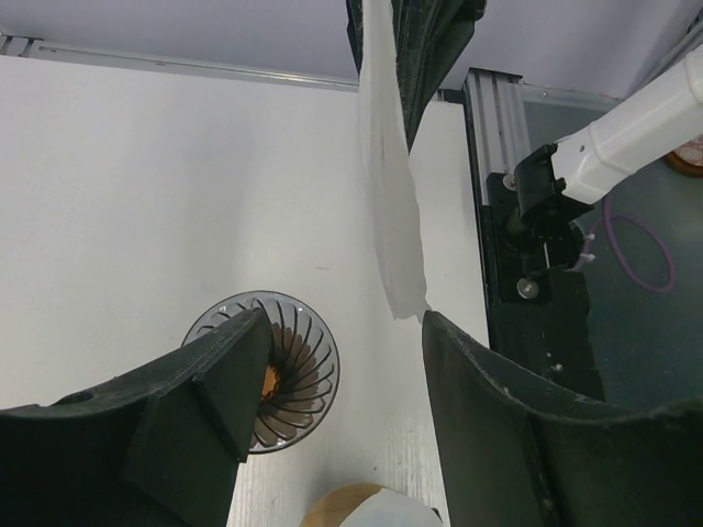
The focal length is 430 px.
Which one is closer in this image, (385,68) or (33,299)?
(385,68)

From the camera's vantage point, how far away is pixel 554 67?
2.312 ft

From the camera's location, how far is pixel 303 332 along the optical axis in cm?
32.8

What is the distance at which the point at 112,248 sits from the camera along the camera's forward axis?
1.701 feet

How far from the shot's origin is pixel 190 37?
65.5 centimetres

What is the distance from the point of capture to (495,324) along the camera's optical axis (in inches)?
21.40

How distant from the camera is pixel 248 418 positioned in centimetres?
12.6

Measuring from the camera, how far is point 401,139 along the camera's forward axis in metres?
0.152

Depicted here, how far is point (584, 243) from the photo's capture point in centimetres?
60.4

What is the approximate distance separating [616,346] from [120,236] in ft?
2.124

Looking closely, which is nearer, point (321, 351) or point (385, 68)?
point (385, 68)

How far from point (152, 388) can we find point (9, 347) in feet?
1.693

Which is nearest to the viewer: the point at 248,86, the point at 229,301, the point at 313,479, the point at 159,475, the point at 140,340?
the point at 159,475

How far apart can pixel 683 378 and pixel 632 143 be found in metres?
0.349

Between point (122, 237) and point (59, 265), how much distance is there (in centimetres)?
7.5

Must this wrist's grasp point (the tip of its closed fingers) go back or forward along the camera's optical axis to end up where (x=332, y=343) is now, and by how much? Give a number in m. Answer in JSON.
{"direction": "forward", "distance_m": 0.162}

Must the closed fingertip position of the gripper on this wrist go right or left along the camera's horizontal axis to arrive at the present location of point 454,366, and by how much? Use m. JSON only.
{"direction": "right", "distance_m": 0.027}

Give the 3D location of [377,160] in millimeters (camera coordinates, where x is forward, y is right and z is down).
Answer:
(154, 8, -38)

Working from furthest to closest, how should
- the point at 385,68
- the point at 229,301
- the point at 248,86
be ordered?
the point at 248,86, the point at 229,301, the point at 385,68

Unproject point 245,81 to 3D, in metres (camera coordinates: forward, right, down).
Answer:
(0.647, -0.168, -0.282)

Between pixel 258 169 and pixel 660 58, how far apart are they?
664 mm

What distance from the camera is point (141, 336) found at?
48.4cm

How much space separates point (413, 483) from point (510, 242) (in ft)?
1.063

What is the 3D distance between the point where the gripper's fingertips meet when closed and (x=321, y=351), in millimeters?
180

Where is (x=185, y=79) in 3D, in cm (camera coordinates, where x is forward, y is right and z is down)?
(63.4, -25.5, -28.0)

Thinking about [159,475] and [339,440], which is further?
[339,440]

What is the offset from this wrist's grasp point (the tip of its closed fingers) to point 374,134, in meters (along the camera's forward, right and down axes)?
(0.001, 0.011, -0.063)
